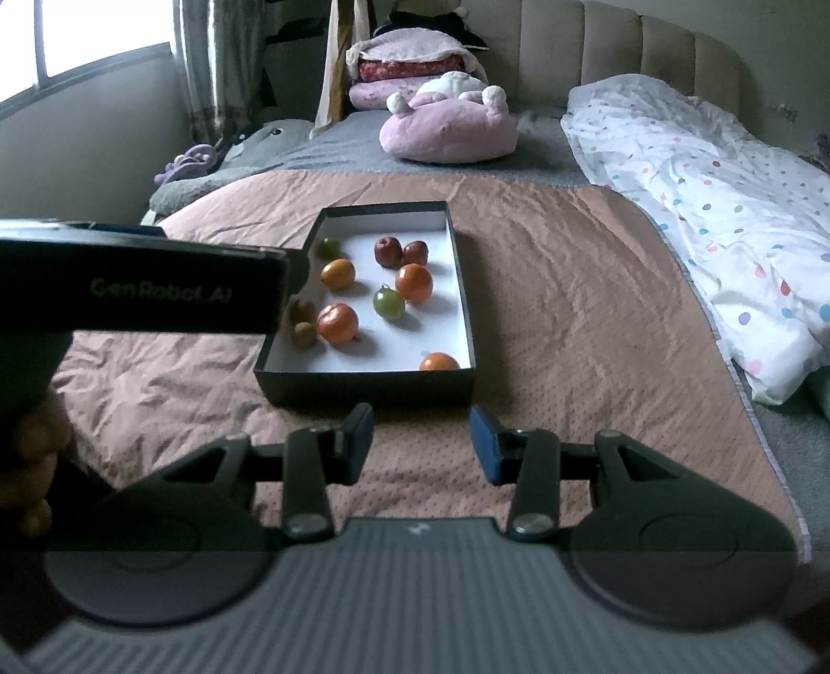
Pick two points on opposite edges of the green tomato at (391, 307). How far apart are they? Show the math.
True size ≈ 3.7 cm
Edge pixels: (376, 292), (401, 317)
Apparent size = √((401 − 376)² + (317 − 292)²) = 35 px
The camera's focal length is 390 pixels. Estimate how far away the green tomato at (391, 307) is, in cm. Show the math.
Depth = focal length × true size / apparent size = 390 × 3.7 / 35 = 41.2 cm
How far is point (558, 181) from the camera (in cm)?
72.0
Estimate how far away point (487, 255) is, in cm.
49.2
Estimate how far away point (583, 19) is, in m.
1.399
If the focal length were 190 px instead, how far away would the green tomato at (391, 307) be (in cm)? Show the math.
Depth = focal length × true size / apparent size = 190 × 3.7 / 35 = 20.1 cm
